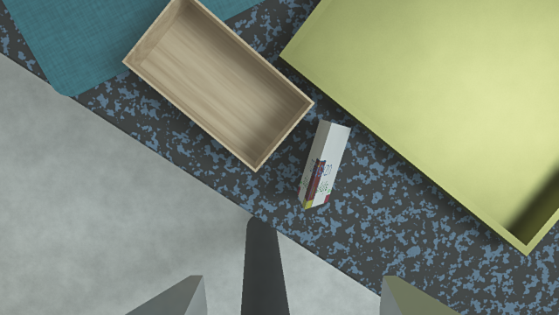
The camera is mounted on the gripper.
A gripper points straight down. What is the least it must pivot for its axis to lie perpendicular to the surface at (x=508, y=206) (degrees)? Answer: 0
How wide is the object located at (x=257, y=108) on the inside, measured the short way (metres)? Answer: 0.06
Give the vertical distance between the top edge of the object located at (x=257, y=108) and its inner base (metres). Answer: 0.04
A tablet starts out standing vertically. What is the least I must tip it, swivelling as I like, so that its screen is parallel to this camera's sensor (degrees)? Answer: 81
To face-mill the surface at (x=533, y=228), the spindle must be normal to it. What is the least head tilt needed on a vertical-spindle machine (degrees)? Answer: 90
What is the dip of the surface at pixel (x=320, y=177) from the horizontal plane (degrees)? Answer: 63
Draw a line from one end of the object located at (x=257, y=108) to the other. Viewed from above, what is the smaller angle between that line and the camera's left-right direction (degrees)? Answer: 41
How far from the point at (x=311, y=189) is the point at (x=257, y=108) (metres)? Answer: 0.08
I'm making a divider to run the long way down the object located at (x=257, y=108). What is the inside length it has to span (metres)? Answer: 0.11
